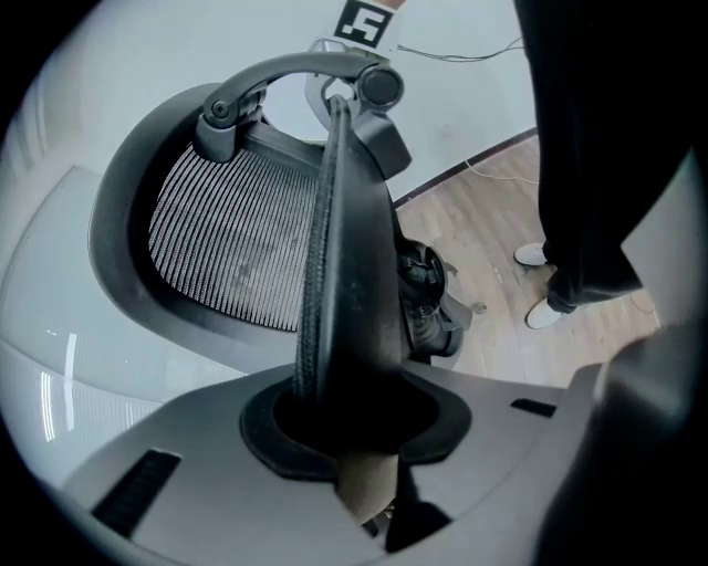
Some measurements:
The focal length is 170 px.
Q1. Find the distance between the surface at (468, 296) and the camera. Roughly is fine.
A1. Depth: 86 centimeters.

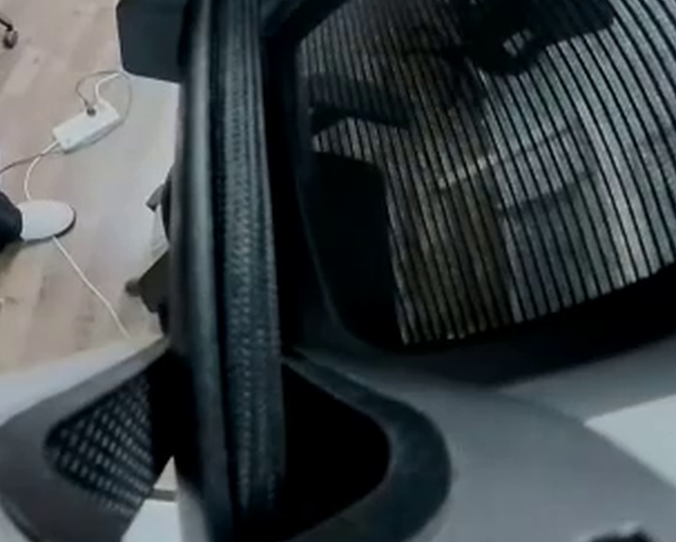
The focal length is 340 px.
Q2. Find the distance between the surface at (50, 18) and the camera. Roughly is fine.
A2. Depth: 71 centimeters.

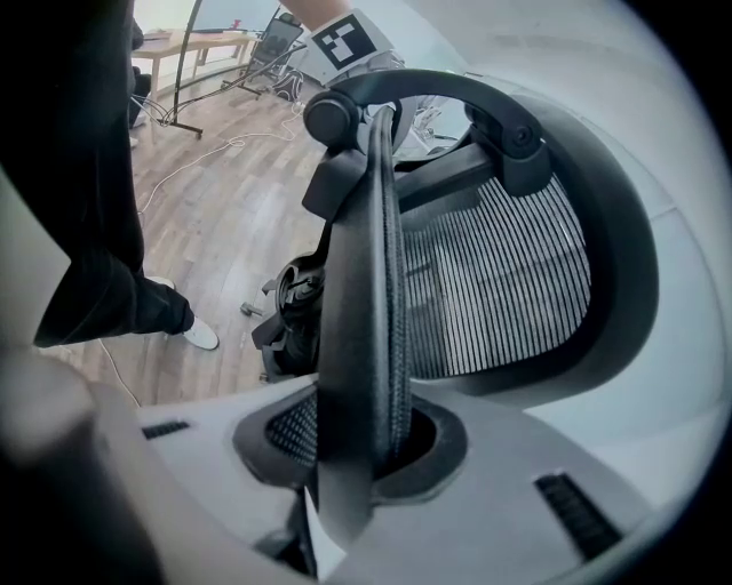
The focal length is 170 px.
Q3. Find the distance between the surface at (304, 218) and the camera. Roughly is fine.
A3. Depth: 128 centimeters.

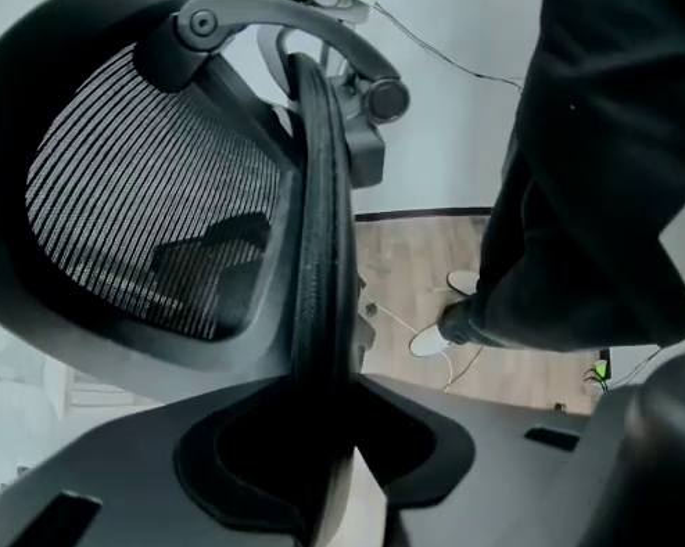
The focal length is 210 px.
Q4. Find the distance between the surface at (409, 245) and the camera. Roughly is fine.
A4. Depth: 114 centimeters.

